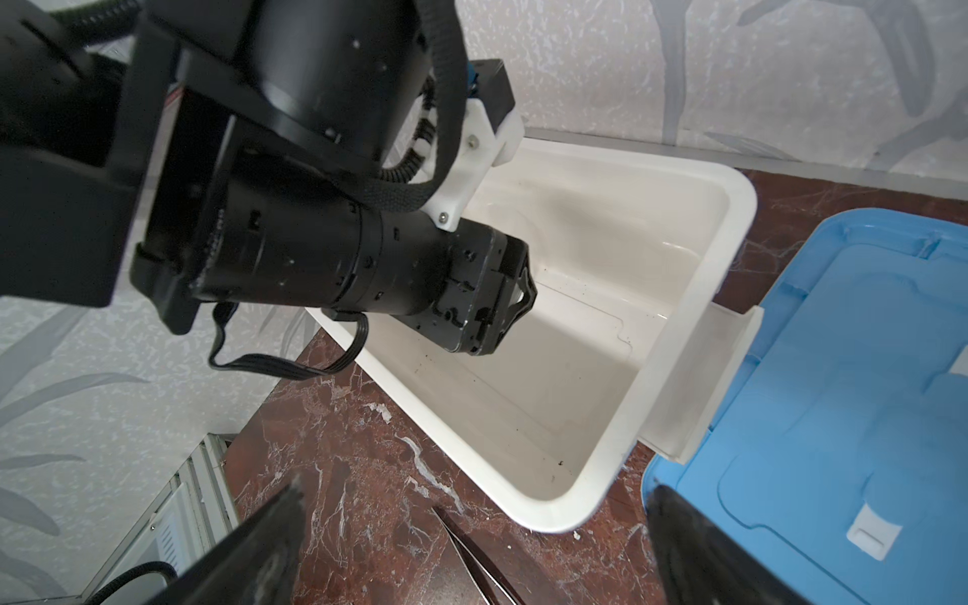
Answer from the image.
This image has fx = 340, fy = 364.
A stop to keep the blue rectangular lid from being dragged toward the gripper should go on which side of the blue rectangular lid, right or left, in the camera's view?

left

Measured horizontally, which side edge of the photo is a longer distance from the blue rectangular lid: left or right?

left

